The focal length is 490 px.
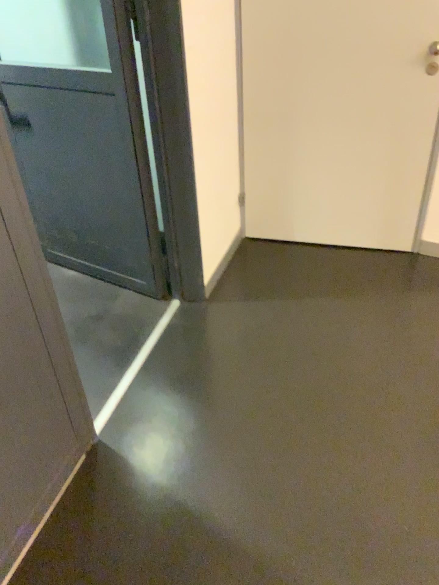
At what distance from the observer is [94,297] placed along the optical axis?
8.24 feet

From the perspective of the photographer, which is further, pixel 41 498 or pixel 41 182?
pixel 41 182

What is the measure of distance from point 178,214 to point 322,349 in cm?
85

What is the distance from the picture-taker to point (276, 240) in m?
2.84

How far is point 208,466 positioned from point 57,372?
1.91ft

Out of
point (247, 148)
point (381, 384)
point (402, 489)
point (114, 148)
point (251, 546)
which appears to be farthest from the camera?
point (247, 148)

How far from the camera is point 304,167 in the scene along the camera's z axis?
2564 millimetres

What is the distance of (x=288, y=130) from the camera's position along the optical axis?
2.48m

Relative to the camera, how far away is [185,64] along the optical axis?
183 cm

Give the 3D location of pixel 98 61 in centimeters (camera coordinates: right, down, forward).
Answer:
(-46, -87, 189)

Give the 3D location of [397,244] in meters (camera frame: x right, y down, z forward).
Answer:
(0.97, -0.23, 2.65)

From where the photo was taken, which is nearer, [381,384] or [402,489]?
[402,489]

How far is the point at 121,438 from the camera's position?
1.73 metres

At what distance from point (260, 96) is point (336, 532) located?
1937 millimetres

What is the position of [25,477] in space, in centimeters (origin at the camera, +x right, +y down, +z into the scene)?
(-54, 54, 137)

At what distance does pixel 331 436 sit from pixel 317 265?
1138 millimetres

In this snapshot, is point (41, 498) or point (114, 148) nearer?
point (41, 498)

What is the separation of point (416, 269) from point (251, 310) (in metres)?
0.91

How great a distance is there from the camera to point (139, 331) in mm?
2229

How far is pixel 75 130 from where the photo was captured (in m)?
2.13

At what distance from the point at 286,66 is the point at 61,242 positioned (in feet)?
4.74

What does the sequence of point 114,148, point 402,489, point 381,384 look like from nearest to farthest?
point 402,489
point 381,384
point 114,148

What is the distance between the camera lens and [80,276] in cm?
266
